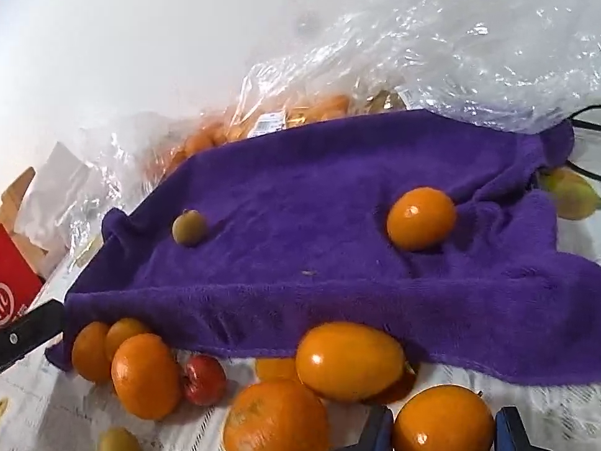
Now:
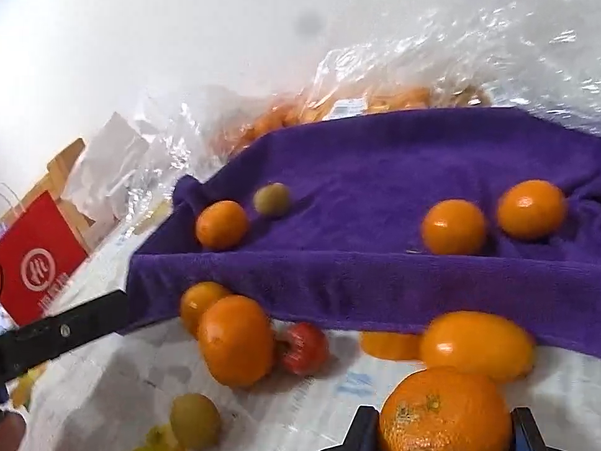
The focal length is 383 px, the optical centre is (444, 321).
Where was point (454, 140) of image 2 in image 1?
[364, 148]
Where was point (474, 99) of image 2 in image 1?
[387, 104]
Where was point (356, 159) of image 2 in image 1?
[272, 177]
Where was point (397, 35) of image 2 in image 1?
[316, 43]
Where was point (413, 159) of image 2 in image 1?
[324, 172]
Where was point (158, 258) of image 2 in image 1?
[87, 296]
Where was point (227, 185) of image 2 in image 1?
[151, 215]
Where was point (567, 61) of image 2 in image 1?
[481, 54]
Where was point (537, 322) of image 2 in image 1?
[417, 340]
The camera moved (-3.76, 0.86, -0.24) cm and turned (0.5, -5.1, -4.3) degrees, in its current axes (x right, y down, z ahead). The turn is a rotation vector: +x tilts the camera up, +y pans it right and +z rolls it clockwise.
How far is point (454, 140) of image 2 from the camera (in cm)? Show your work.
In image 1: (364, 148)
Lens distortion: too large to triangulate
Estimated depth ≈ 29.7 cm
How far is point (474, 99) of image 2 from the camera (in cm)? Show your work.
In image 1: (387, 104)
Lens distortion: too large to triangulate
Estimated depth ≈ 31.4 cm
